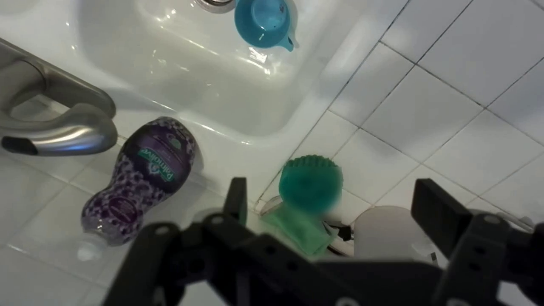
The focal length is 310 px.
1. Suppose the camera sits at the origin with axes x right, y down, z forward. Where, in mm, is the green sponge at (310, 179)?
57, 40, 470
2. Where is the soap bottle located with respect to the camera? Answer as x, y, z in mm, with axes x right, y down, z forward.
-165, 15, 432
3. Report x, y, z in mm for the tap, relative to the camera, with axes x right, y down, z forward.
-194, -20, 314
